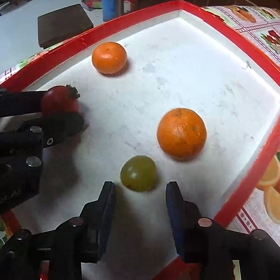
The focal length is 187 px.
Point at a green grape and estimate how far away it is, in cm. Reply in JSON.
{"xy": [138, 174], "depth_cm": 11.7}
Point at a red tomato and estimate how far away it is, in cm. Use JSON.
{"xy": [59, 101], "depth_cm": 12.6}
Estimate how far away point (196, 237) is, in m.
0.073
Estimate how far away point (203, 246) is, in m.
0.069
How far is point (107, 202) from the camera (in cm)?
9.9
